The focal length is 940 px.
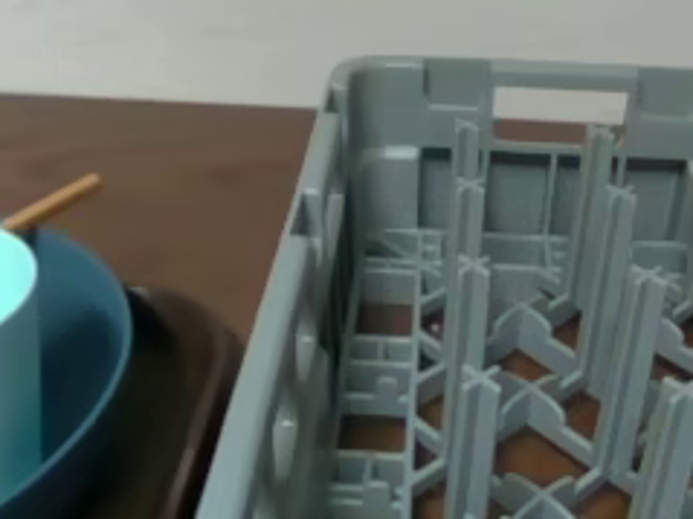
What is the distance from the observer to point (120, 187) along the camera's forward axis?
525 mm

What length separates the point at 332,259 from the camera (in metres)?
0.324

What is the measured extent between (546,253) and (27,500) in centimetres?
25.1

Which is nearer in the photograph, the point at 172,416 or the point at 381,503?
the point at 381,503

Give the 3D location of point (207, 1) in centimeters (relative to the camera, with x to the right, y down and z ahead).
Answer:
(-8.6, -16.1, 58.9)

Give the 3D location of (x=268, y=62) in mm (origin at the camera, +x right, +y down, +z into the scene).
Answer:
(-49, -127, 606)

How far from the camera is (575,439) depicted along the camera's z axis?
13.16 inches

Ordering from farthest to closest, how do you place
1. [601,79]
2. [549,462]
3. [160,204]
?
[160,204]
[601,79]
[549,462]

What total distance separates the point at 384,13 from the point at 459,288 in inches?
10.68

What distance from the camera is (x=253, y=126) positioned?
1.956ft

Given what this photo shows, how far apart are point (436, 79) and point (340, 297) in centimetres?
11.8

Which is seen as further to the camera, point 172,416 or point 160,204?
point 160,204

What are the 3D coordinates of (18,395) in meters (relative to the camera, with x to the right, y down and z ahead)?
(-0.098, 0.041, 0.286)

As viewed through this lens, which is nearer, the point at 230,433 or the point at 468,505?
the point at 230,433

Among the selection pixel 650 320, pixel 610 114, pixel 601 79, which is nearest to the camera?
pixel 650 320

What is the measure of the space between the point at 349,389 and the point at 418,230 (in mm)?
115

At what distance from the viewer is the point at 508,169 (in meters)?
0.430

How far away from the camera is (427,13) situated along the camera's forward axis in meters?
0.577

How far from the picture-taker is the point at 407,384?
1.180ft

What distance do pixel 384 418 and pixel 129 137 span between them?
0.301 m

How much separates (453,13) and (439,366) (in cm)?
28.6

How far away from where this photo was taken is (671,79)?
404mm

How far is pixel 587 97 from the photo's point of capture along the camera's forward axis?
59.3 cm
